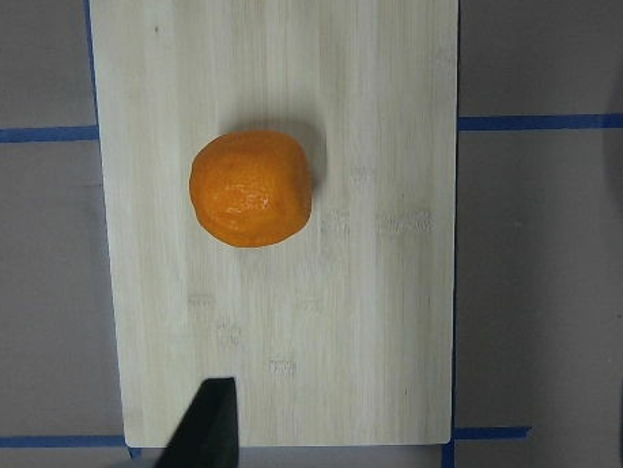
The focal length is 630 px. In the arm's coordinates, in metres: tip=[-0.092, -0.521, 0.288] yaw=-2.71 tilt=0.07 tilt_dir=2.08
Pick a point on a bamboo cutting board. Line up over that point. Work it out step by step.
Bamboo cutting board: at (327, 323)
Where the gripper would land: (391, 181)
Offset right in the image ~ -0.045 m
Offset up in the image ~ -0.103 m
Image right, in the arm's axes = (cos(yaw), sin(yaw)) = (cos(-2.71), sin(-2.71)) = (-0.908, -0.418)
Image up, in the arm's axes = (-sin(yaw), cos(yaw)) = (0.418, -0.908)
Move = offset right * image right + offset up * image up = -0.045 * (-0.908, -0.418) + (-0.103) * (0.418, -0.908) = (-0.002, 0.112) m
New position = tip + move = (-0.092, -0.521) + (-0.002, 0.112) = (-0.094, -0.409) m
Distance to move = sqrt((-0.002)**2 + 0.112**2) = 0.112 m
Lined up before the move (within 0.02 m)? 0.112 >= 0.02, so no
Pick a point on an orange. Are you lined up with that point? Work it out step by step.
Orange: at (249, 176)
Where the gripper would land: (391, 181)
Offset right in the image ~ -0.084 m
Offset up in the image ~ 0.017 m
Image right, in the arm's axes = (cos(yaw), sin(yaw)) = (cos(-2.71), sin(-2.71)) = (-0.908, -0.418)
Image up, in the arm's axes = (-sin(yaw), cos(yaw)) = (0.418, -0.908)
Move = offset right * image right + offset up * image up = -0.084 * (-0.908, -0.418) + 0.017 * (0.418, -0.908) = (0.083, 0.020) m
New position = tip + move = (-0.092, -0.521) + (0.083, 0.020) = (-0.009, -0.501) m
Distance to move = sqrt(0.083**2 + 0.020**2) = 0.085 m
Lined up (within 0.02 m)? 0.085 >= 0.02, so no
